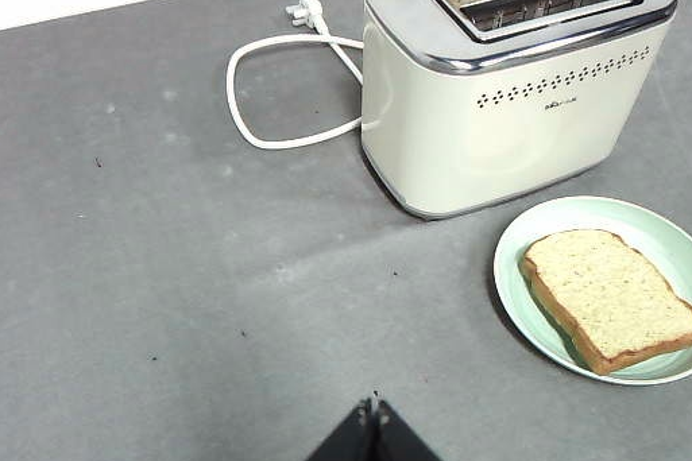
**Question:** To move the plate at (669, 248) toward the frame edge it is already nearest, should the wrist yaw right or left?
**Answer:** Left.

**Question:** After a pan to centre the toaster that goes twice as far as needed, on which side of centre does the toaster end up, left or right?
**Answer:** Left.

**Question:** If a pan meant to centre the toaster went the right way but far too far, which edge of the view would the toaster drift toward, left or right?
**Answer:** Left.

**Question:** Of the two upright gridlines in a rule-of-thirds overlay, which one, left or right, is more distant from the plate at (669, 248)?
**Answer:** Left.

